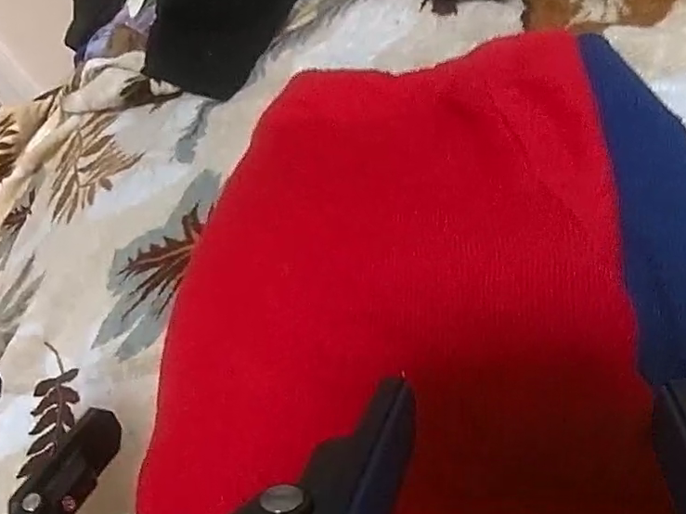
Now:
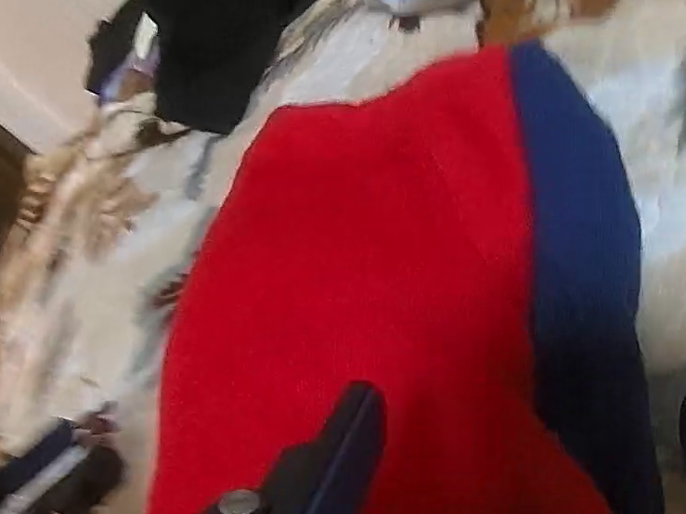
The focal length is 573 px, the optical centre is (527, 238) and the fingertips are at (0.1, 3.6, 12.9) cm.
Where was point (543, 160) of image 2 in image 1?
[629, 143]
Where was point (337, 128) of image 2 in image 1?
[376, 95]
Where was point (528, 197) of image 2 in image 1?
[612, 174]
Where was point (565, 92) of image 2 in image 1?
[634, 83]
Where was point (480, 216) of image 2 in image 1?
[560, 188]
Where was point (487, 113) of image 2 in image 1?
[565, 90]
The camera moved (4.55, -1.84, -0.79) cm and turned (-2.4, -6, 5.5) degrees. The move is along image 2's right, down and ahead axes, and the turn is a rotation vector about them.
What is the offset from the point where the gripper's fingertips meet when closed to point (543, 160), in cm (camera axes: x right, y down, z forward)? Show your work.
Match in image 1: (629, 143)
Lens distortion: small
Without the rotation = (629, 143) rotated by (2.4, 6, -5.5) degrees = (682, 103)
Disparity in x = 682 - 543 = 139 px
Pixels from centre = 682 - 527 = 155 px
Depth = (focal length * move right - pixels from centre * move ahead) / disparity = (573 * 4.55 - 155 * (-0.79)) / 139 = (2607.15 - (-122.45)) / 139 = 2729.6 / 139 = 19.6 cm
Right of the camera = (x - centre x) * depth / focal length = (543 - 527) * 19.6 / 573 = 0.5 cm
Down from the camera = (y - centre y) * depth / focal length = (160 - 238) * 19.6 / 573 = -2.7 cm
From the fingertips = (right, down, depth) - fingertips = (0.5, -2.7, 19.6) - (0.1, 3.6, 12.9) = (0.4, -6.3, 6.7) cm
If I closed now, would that point be between the fingertips? no
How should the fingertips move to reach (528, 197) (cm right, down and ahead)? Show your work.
Match in image 1: (612, 174)
Lens distortion: small
Without the rotation = (612, 174) rotated by (2.4, 6, -5.5) degrees = (667, 137)
Disparity in x = 667 - 528 = 139 px
Pixels from centre = 667 - 527 = 140 px
Depth = (focal length * move right - pixels from centre * move ahead) / disparity = (573 * 4.55 - 140 * (-0.79)) / 139 = (2607.15 - (-110.6)) / 139 = 2717.75 / 139 = 19.6 cm
Right of the camera = (x - centre x) * depth / focal length = (528 - 527) * 19.6 / 573 = 0.0 cm
Down from the camera = (y - centre y) * depth / focal length = (197 - 238) * 19.6 / 573 = -1.4 cm
From the fingertips = (right, down, depth) - fingertips = (0.0, -1.4, 19.6) - (0.1, 3.6, 12.9) = (-0.1, -5.0, 6.7) cm
If I closed now, would that point be between the fingertips? no
